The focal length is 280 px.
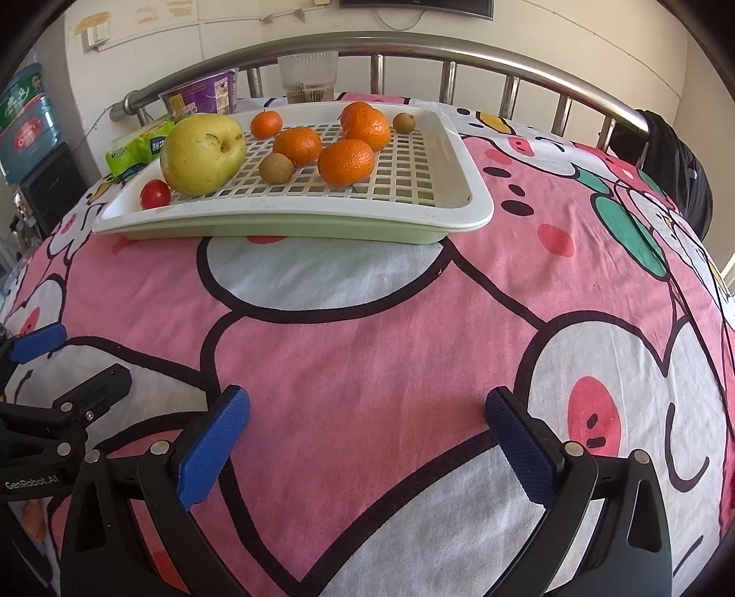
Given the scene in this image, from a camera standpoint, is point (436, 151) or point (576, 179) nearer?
point (436, 151)

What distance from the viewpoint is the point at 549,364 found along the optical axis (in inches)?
4.76

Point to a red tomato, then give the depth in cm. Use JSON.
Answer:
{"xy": [155, 194], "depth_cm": 17.0}

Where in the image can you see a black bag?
(680, 175)

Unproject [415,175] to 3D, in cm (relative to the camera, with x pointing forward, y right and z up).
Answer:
(20.5, 4.0, 10.5)

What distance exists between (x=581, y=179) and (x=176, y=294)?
45.6 cm

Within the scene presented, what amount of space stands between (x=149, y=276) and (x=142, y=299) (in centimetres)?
2.1

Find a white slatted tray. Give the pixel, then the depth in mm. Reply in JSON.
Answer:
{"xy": [464, 184], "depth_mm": 158}

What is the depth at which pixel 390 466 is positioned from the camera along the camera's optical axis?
0.318ft

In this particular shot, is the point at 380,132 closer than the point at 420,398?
No

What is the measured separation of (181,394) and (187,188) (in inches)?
6.05

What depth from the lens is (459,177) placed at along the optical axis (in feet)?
0.547

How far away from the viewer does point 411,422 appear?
10.8 cm

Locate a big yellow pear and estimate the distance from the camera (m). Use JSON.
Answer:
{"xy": [202, 154], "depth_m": 0.155}

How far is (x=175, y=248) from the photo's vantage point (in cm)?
17.2

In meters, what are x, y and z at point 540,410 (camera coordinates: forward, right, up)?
(0.107, 0.082, -0.048)

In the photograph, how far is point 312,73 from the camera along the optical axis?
0.279 meters

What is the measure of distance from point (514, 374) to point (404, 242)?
97mm

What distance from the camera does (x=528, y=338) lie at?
0.130 meters

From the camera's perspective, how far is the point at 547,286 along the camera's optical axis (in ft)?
0.496

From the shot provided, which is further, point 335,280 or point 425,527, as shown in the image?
point 335,280
